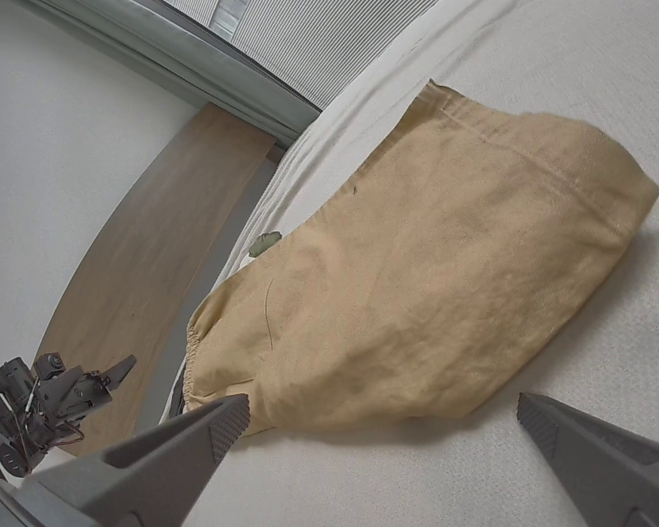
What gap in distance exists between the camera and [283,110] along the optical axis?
4.001 feet

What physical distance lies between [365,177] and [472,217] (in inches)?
7.84

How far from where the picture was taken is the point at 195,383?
332mm

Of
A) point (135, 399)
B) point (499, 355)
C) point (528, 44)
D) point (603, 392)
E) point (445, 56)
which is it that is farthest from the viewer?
point (135, 399)

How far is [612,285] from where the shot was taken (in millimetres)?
67

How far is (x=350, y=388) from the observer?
12.7 cm

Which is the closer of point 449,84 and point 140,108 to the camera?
point 449,84

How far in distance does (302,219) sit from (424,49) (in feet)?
1.136

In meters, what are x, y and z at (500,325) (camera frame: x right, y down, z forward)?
(0.054, 0.021, 0.082)

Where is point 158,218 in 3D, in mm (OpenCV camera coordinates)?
(-657, -165, 1042)

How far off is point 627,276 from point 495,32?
297 millimetres

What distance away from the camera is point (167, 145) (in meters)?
1.130

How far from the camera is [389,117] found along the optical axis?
35.1 centimetres

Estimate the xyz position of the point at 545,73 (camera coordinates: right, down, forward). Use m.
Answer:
(0.137, -0.126, 0.134)

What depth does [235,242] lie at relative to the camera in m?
1.165

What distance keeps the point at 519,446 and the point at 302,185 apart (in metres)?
0.587

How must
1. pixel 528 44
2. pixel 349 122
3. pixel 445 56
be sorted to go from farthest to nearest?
1. pixel 349 122
2. pixel 445 56
3. pixel 528 44

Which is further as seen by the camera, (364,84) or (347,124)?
(364,84)

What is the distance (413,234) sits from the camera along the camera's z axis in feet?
0.402

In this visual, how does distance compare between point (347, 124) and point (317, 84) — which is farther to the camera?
point (317, 84)

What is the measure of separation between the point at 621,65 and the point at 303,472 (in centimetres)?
31.4

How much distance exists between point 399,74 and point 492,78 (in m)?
0.292

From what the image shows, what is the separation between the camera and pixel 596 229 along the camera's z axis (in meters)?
0.065
